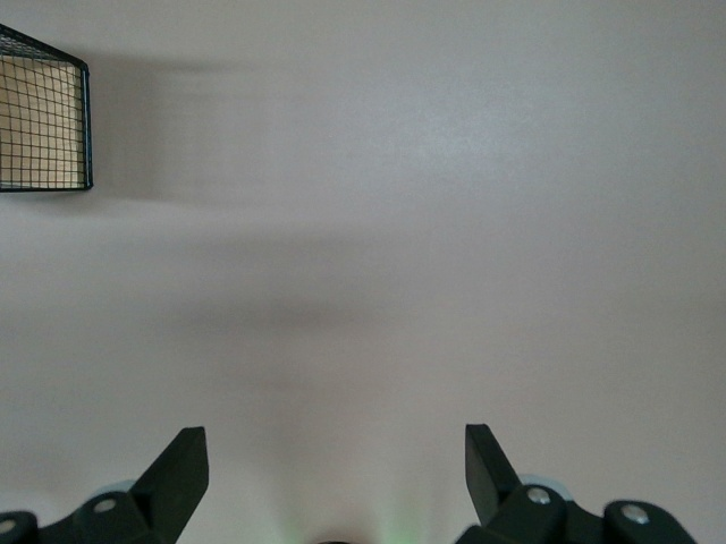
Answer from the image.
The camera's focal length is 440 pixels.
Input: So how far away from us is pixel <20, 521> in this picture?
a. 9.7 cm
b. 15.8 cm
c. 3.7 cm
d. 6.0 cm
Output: a. 9.7 cm
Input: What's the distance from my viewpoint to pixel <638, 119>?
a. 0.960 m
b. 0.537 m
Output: b. 0.537 m
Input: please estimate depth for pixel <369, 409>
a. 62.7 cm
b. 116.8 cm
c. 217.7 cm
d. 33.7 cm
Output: a. 62.7 cm
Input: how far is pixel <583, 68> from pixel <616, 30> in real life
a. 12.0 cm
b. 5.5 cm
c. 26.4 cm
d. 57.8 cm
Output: b. 5.5 cm
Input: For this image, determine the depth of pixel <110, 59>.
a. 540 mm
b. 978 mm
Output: a. 540 mm
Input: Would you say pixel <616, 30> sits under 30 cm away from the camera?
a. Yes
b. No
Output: b. No
